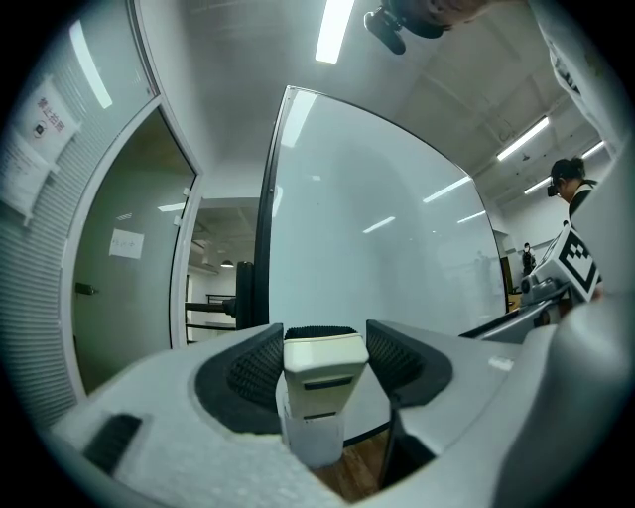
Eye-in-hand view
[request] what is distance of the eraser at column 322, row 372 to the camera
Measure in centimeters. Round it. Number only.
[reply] 7
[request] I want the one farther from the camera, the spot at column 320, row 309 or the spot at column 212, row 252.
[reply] spot at column 212, row 252
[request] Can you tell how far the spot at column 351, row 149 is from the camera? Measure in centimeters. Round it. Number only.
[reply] 31
